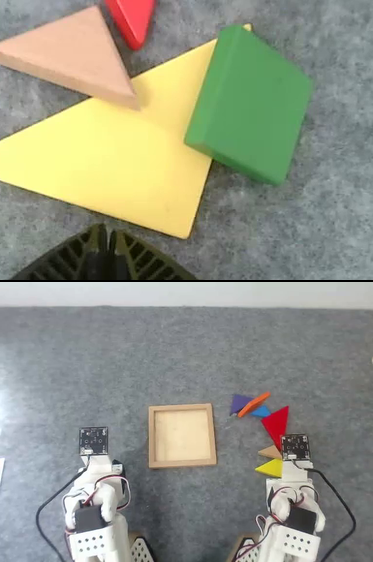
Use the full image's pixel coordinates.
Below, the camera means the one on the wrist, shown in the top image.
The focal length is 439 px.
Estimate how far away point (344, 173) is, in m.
0.14
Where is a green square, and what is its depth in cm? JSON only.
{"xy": [248, 105], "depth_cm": 12.4}
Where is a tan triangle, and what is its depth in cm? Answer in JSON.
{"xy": [66, 55], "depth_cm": 12.2}
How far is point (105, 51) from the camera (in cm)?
12.2
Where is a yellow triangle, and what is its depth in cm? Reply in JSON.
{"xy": [104, 157], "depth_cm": 12.7}
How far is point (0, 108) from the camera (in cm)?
13.0
